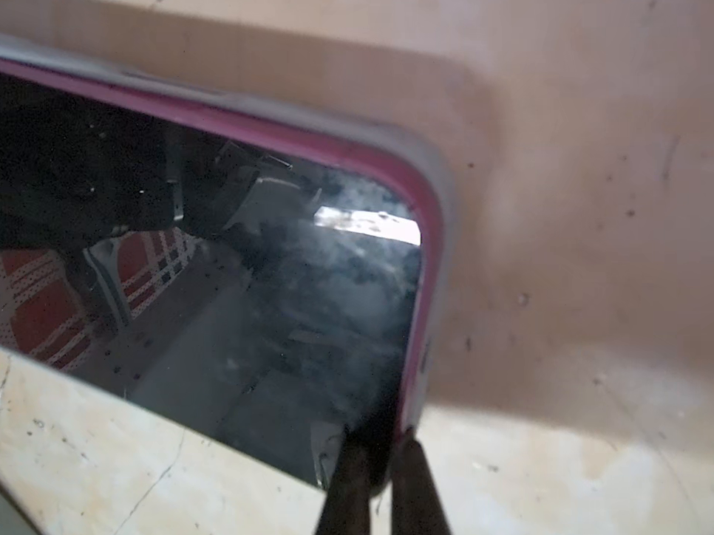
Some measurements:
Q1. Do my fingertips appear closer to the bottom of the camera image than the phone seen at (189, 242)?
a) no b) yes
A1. b) yes

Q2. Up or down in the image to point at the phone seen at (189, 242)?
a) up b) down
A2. a) up

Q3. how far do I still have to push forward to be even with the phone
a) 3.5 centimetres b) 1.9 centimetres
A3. b) 1.9 centimetres

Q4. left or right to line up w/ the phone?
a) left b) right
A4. a) left

